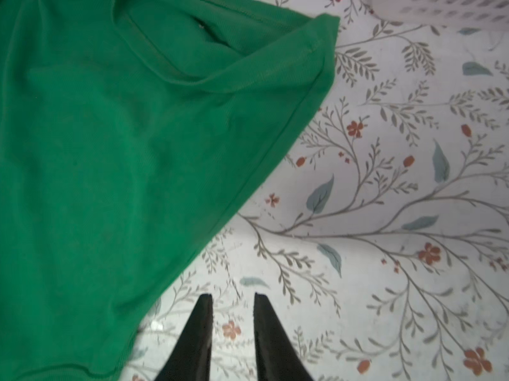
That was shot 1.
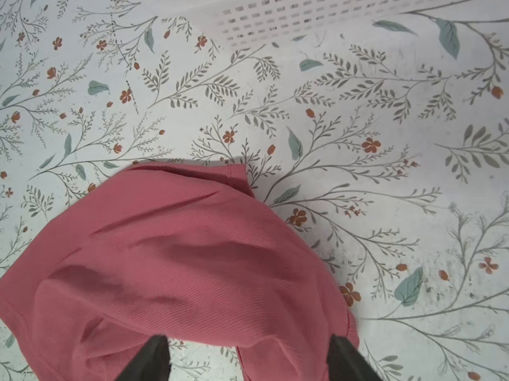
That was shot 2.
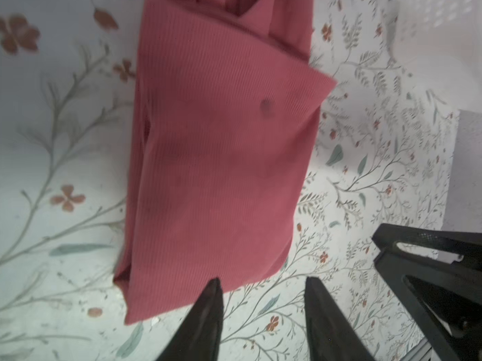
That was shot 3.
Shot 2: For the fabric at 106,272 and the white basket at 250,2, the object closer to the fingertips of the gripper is the white basket.
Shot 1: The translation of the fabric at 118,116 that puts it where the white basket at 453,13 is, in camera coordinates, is 26.9 cm right, 6.6 cm up and 2.6 cm back.
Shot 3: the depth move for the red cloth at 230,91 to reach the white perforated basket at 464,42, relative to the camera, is farther
